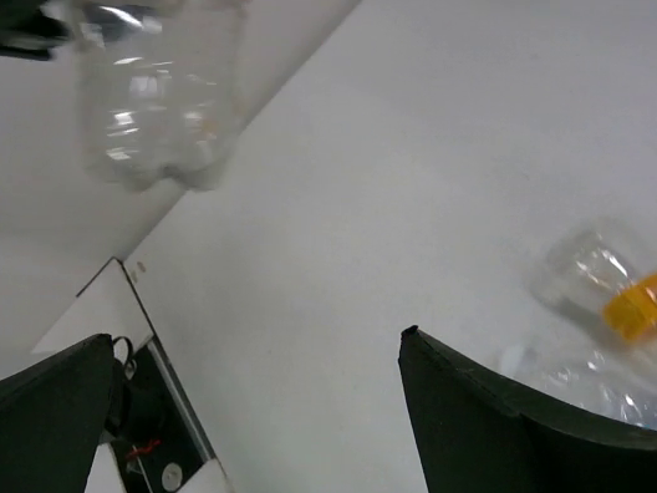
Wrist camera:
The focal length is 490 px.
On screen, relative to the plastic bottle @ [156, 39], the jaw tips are lower.
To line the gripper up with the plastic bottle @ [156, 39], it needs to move 3 cm left.
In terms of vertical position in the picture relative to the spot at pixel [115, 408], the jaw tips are further up.
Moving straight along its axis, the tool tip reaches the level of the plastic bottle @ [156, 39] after 8 cm.
